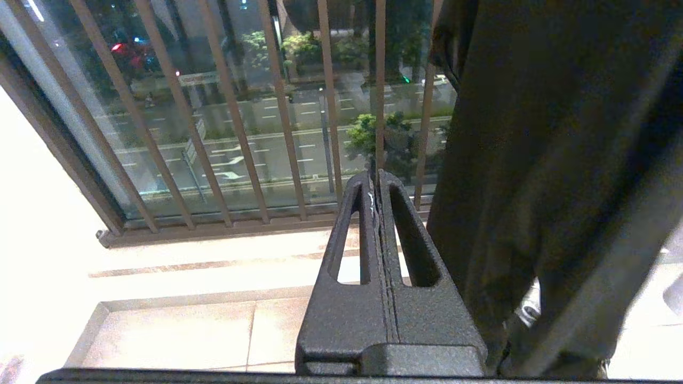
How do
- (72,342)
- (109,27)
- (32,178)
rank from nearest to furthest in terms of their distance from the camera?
(109,27) < (32,178) < (72,342)

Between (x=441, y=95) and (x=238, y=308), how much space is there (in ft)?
3.253

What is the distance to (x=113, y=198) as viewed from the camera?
1.098 metres

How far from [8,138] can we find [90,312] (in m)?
0.648

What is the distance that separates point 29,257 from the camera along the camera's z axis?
954 mm

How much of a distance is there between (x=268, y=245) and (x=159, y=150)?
425mm

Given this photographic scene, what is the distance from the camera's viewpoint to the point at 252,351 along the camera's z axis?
1145mm

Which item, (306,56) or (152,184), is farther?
(152,184)

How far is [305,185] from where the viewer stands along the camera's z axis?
1.095m

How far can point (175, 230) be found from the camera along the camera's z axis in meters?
1.136

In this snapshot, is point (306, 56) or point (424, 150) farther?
point (424, 150)

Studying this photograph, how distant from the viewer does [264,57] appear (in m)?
0.817

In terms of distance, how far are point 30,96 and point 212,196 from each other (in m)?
0.495

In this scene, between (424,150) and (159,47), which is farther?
(424,150)

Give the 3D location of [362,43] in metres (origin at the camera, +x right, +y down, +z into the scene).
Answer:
(0.037, -0.347, 0.813)

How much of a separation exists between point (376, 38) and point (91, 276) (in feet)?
3.744

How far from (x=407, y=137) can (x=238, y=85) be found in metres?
0.474

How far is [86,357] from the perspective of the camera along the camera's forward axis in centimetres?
117.2

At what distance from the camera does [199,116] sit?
2.964 ft

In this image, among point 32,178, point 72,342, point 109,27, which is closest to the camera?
point 109,27

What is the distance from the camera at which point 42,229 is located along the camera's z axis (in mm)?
976

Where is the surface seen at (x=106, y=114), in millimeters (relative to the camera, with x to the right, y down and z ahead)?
(-616, -200, 890)

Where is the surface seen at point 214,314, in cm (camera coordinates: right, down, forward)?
(-47.3, 44.0, 125.2)
